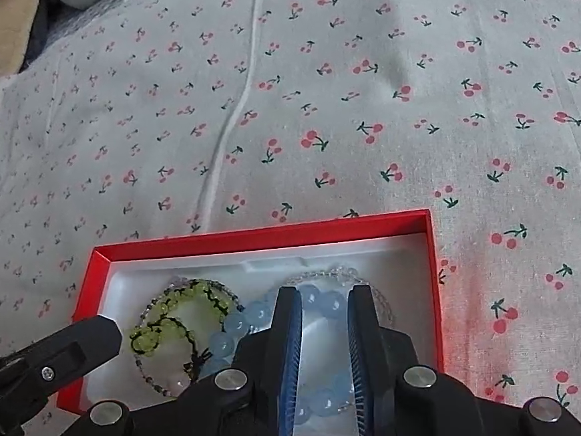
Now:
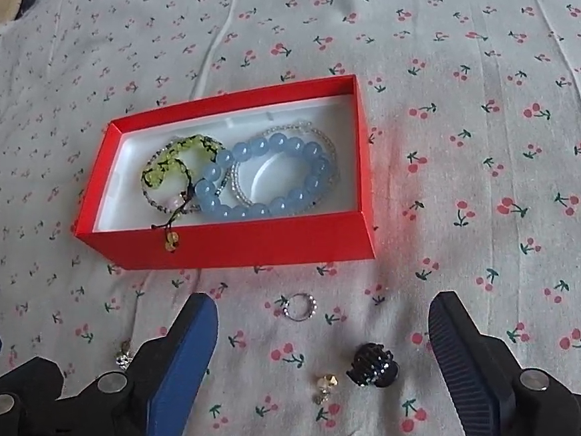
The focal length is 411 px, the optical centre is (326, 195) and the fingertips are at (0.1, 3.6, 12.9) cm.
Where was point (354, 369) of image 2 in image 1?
out of view
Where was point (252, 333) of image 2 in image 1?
out of view
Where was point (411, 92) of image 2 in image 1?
[493, 208]
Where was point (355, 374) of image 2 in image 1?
out of view
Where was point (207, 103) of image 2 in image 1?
[215, 239]
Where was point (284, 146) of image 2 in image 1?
[318, 305]
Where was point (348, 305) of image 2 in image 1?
out of view
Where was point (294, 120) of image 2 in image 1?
[333, 266]
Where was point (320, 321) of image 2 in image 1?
out of view
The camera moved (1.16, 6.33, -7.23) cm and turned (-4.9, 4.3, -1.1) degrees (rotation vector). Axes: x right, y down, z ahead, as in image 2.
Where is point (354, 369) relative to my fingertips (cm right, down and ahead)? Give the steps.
Match in image 1: out of view, so can't triangulate
Depth by eye ≈ 19.0 cm
Right of the camera ≈ 1.3 cm
Down from the camera ≈ 8.6 cm
From the fingertips = (right, down, depth) - fingertips = (1.3, 8.6, 19.0) - (0.1, 3.6, 12.9) = (1.2, 5.0, 6.1) cm
Between the fingers? no
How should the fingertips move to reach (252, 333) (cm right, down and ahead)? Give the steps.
Match in image 1: out of view, so can't triangulate
Depth by eye ≈ 22.6 cm
Right of the camera ≈ -4.3 cm
Down from the camera ≈ 8.0 cm
From the fingertips = (right, down, depth) - fingertips = (-4.3, 8.0, 22.6) - (0.1, 3.6, 12.9) = (-4.4, 4.4, 9.7) cm
Between the fingers? no
